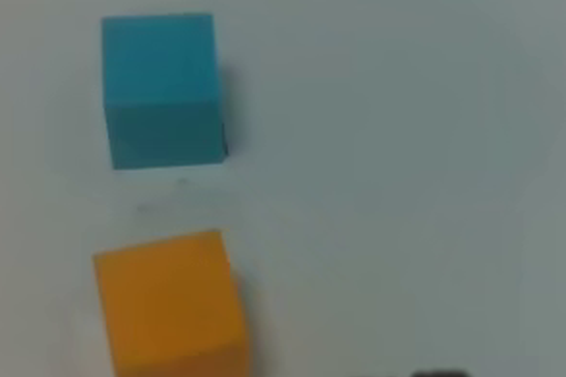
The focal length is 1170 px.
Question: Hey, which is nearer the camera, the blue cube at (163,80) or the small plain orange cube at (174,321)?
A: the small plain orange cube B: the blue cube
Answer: A: the small plain orange cube

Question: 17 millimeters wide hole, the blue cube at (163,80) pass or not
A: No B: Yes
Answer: A: No

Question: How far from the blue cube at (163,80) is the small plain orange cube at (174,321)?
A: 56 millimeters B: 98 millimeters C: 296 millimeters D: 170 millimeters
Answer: B: 98 millimeters

